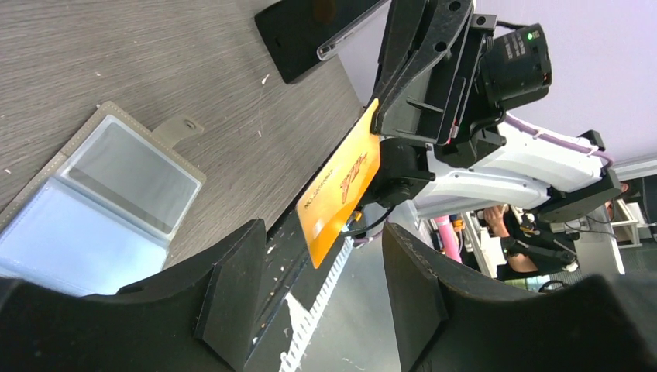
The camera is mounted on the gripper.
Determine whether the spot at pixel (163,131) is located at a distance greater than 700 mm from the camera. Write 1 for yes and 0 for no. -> 0
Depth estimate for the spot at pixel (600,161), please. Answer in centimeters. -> 43.3 cm
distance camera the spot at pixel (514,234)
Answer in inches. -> 52.7 in
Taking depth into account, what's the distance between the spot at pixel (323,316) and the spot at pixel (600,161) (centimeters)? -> 41.5 cm
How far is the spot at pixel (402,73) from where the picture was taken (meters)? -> 0.205 m
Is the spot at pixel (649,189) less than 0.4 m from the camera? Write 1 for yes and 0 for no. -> 0
